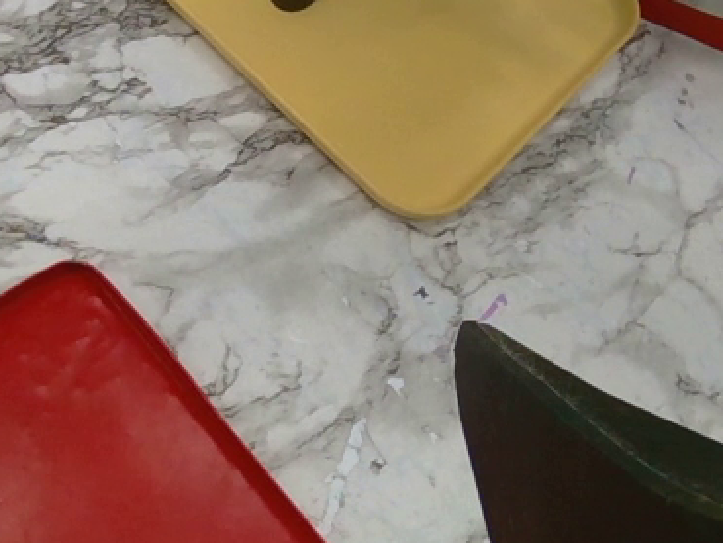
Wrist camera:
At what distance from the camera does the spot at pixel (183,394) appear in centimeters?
35.3
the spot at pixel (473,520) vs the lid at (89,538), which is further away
spot at pixel (473,520)
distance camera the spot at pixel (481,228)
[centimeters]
43.2
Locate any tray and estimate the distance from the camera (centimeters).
(471,48), 46.7 cm
